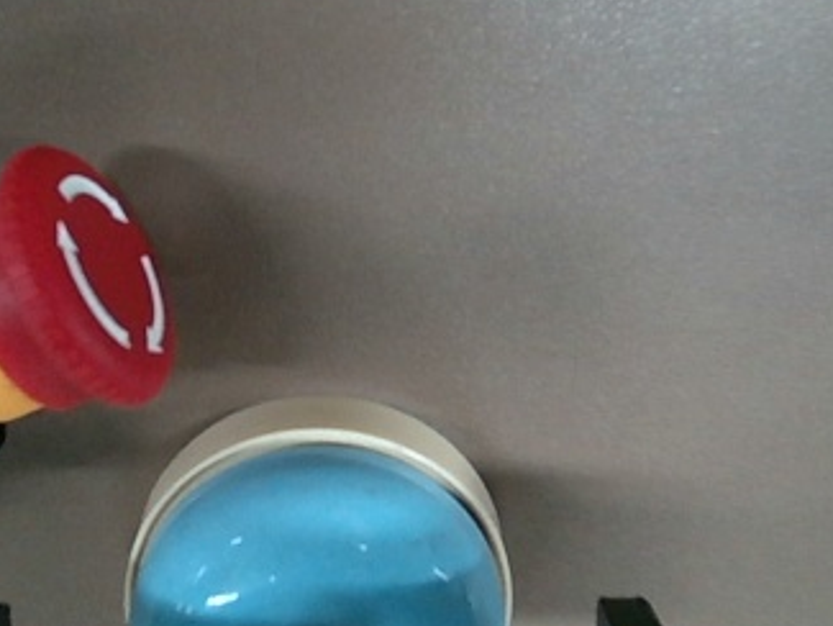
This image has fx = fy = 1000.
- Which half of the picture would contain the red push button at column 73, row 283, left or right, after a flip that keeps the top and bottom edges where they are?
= right
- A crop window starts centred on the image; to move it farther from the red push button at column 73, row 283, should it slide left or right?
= right
